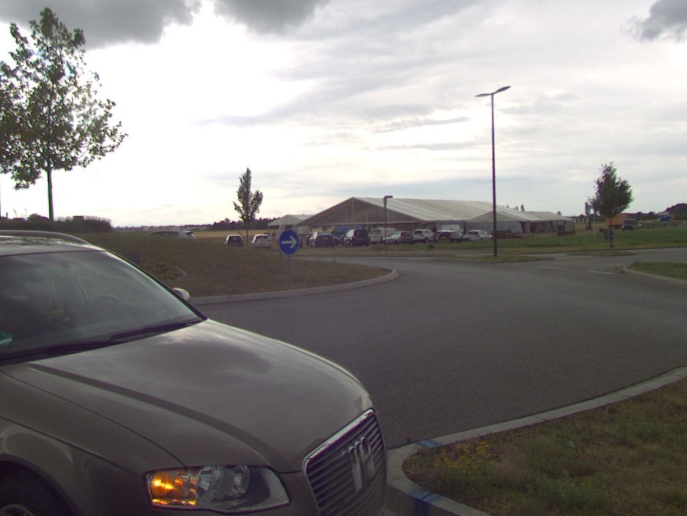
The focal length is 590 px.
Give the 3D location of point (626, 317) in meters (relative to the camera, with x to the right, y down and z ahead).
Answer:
(4.33, 0.88, 10.12)

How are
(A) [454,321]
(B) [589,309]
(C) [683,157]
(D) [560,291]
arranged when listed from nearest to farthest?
(C) [683,157] < (A) [454,321] < (B) [589,309] < (D) [560,291]

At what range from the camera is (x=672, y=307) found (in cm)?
1156

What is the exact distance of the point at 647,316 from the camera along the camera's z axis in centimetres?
1009

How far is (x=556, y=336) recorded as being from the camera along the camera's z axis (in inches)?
320

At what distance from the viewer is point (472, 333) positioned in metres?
8.23

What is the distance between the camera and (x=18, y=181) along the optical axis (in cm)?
2055

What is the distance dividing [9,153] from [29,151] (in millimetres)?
1330

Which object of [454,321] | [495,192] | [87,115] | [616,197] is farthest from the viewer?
[616,197]

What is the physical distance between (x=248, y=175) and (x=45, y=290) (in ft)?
123

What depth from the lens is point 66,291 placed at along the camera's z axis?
12.3 feet

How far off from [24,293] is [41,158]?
18618 millimetres

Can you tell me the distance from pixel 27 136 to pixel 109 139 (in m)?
2.63

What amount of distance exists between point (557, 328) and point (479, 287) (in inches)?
249

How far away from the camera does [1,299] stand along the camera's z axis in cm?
409

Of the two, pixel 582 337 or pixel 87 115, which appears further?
pixel 87 115

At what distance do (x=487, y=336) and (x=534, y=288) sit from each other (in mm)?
7101

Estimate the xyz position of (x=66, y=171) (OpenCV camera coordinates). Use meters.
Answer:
(-10.84, -3.30, 21.51)

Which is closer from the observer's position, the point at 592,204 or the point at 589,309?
the point at 589,309

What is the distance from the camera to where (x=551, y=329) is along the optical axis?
876 cm

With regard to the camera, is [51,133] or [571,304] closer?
[571,304]

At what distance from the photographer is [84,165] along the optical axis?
821 inches

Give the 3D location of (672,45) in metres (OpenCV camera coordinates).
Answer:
(1.90, -1.23, 3.78)
